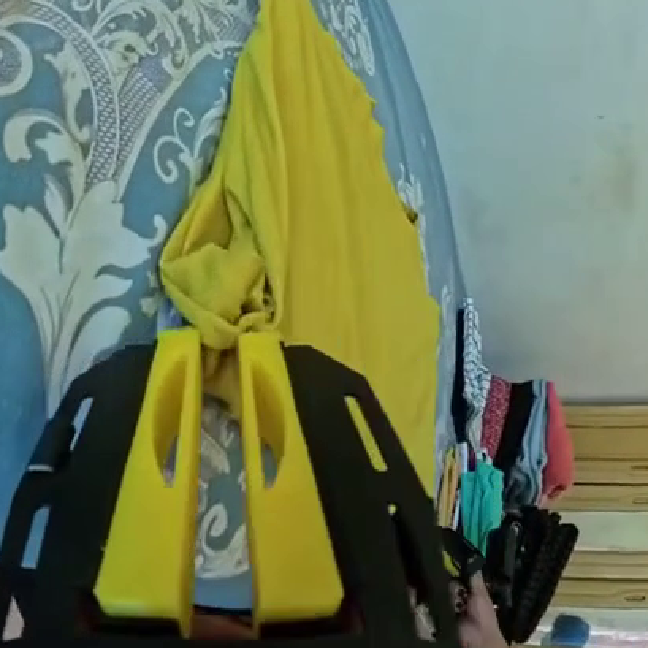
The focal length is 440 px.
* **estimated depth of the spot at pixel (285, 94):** 0.34 metres
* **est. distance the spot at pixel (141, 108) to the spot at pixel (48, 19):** 0.07 metres
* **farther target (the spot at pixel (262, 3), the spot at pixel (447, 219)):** the spot at pixel (447, 219)
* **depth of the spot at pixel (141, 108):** 0.22 metres
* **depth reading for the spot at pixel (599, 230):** 1.41 metres
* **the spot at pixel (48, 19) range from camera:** 0.16 metres
